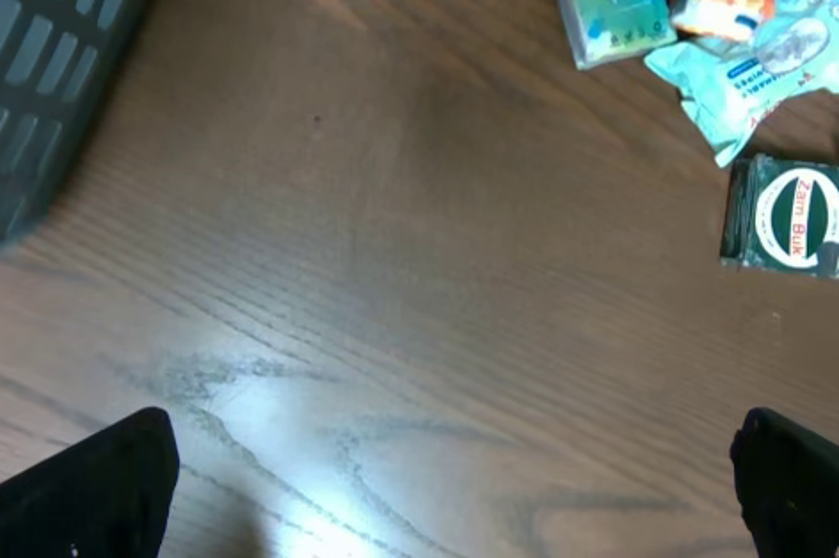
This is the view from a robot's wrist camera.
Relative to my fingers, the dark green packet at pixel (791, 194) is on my right.
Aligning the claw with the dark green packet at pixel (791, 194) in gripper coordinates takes 7.5 inches right and 1.8 inches down.
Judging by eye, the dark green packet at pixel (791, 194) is 12.7 inches from the camera.
